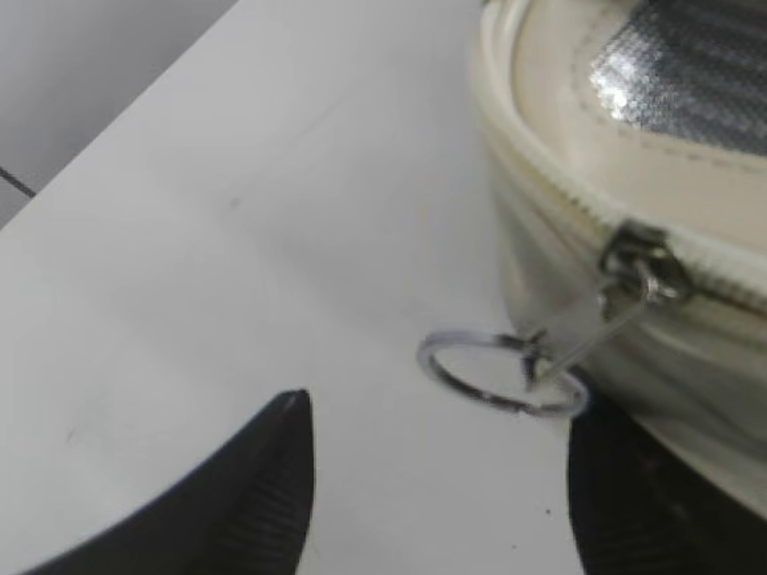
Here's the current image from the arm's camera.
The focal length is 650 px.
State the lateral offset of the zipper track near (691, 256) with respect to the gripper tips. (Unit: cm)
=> Close to 3.1 cm right.
